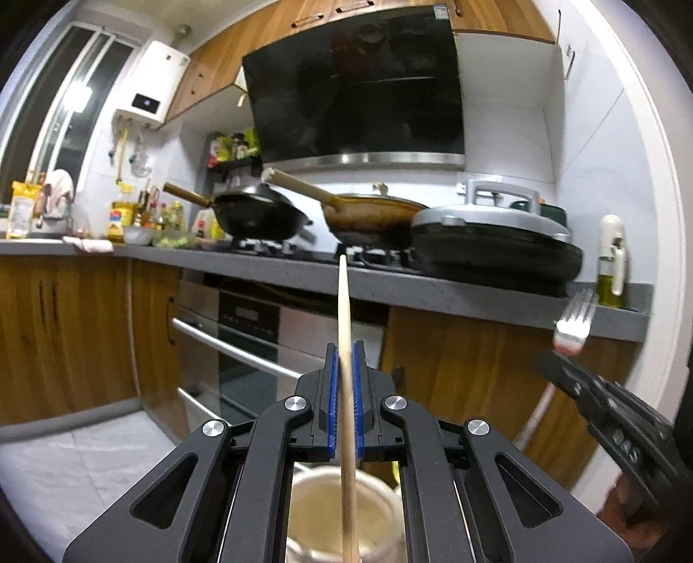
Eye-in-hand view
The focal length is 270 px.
Prompt: Measure the spot at column 515, row 253 to the grey counter located at column 433, row 295, straight line.
Response: 12.6cm

Prompt: Are the camera and the black wok located at column 256, row 217 separated by more than 200cm?
Response: no

Prompt: in the picture how much farther away the brown pan located at column 368, row 217 is than the lidded electric griddle located at column 494, row 243
Response: 32.8cm

Prompt: Camera-to-fork located at column 574, row 323 range?
Response: 13.1cm

Prompt: What's the range from the camera to the oven located at column 247, row 338?
Response: 54.0cm

Prompt: I need to know if the grey counter located at column 433, row 295 is closer than 50cm to the camera.
Response: yes

